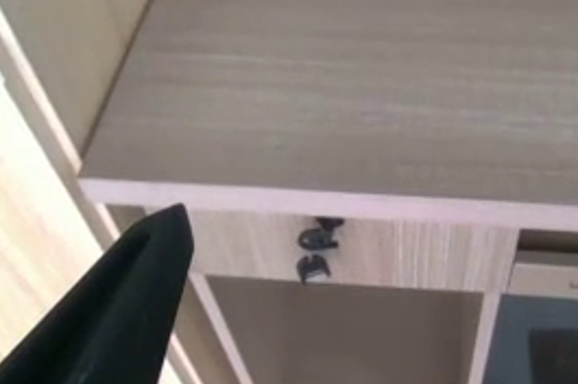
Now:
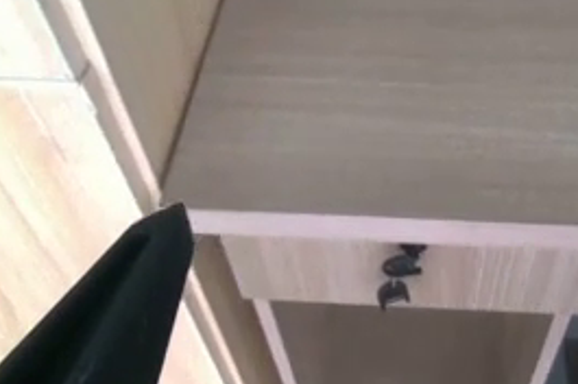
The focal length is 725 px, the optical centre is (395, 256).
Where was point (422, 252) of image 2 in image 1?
[338, 225]
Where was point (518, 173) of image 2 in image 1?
[429, 149]
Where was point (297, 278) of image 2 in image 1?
[224, 251]
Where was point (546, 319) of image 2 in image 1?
[476, 299]
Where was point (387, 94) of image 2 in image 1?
[309, 72]
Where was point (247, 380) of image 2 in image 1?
[191, 357]
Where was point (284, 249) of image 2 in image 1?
[205, 222]
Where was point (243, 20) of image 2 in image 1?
[176, 0]
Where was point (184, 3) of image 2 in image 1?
out of view
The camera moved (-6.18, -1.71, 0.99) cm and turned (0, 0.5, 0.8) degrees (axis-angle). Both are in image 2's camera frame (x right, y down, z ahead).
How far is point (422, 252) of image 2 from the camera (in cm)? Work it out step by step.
Match in image 1: (338, 225)
Lens distortion: small
Corrected for the turn = (338, 225) rotated by (0, -0.5, -0.8) degrees = (331, 226)
Shift in x = 331 - 422 = -91 px
Pixels from centre = 331 - 395 = -64 px
Depth = (focal length * move right - pixels from centre * move ahead) / shift = (725 * (-6.18) - (-64) * 0.99) / (-91) = (-4480.5 - (-63.36)) / (-91) = -4417.14 / (-91) = 48.5 cm
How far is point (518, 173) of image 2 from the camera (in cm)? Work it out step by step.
Match in image 1: (429, 149)
Lens distortion: small
Corrected for the turn = (429, 149) rotated by (0, -0.5, -0.8) degrees = (421, 149)
Shift in x = 421 - 518 = -97 px
Pixels from centre = 421 - 395 = 26 px
Depth = (focal length * move right - pixels from centre * move ahead) / shift = (725 * (-6.18) - 26 * 0.99) / (-97) = (-4480.5 - 25.74) / (-97) = -4506.24 / (-97) = 46.5 cm
